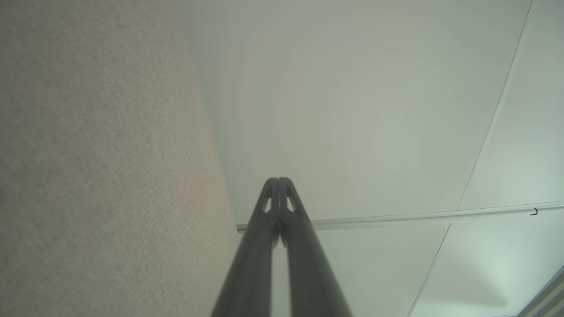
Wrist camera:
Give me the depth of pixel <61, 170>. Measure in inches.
5.0

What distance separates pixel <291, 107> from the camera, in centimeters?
72.4

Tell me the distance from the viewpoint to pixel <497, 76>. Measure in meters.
0.615

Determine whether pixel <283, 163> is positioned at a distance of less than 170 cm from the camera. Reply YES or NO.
YES

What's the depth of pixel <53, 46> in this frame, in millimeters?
124

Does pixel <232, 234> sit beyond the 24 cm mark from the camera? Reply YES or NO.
YES

